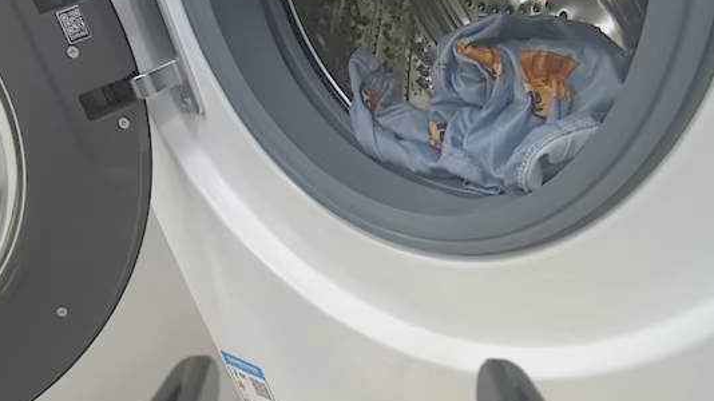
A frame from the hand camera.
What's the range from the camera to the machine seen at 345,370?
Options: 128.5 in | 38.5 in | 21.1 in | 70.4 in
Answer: 21.1 in
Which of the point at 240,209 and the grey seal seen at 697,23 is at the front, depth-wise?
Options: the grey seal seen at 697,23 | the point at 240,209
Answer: the grey seal seen at 697,23
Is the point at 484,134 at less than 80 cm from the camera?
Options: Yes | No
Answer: Yes
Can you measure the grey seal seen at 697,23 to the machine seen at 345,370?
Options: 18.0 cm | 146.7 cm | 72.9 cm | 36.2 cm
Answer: 36.2 cm
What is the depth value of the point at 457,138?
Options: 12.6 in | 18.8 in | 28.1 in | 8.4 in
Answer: 18.8 in
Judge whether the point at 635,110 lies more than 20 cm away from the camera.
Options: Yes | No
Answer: Yes
